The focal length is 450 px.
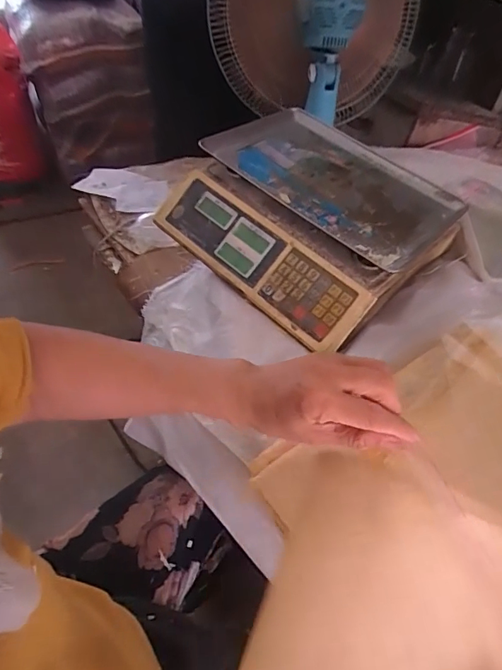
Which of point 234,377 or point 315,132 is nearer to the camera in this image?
point 234,377

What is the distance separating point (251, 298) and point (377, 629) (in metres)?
0.39

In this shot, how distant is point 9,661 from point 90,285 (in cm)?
136.7

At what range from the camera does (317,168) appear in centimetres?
66.1

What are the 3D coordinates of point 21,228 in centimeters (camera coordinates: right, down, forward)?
(-81.9, -38.2, 160.4)

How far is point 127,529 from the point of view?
53.7 centimetres

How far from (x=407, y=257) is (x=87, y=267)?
1.20 m

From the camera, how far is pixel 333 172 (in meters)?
0.67

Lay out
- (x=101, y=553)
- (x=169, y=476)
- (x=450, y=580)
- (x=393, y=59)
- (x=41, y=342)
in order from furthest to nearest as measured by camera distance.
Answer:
1. (x=393, y=59)
2. (x=169, y=476)
3. (x=101, y=553)
4. (x=41, y=342)
5. (x=450, y=580)

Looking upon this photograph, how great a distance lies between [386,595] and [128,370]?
0.25 meters

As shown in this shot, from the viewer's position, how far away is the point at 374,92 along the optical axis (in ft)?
3.28

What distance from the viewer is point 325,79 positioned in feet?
2.76

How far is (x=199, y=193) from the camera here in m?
0.65

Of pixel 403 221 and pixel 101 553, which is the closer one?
pixel 101 553

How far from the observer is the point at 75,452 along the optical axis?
1053 millimetres

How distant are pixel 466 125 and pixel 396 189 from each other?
1.582ft

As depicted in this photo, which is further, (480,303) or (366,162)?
(366,162)

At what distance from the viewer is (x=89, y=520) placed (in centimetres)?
55.5

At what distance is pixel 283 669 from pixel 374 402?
0.18 m

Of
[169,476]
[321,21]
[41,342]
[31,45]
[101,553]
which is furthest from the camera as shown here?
[31,45]

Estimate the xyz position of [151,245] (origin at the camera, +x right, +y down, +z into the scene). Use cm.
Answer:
(-19.4, -17.3, 87.0)

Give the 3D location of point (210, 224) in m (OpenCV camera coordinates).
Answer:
(-0.056, -0.155, 0.634)

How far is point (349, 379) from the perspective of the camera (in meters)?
0.30
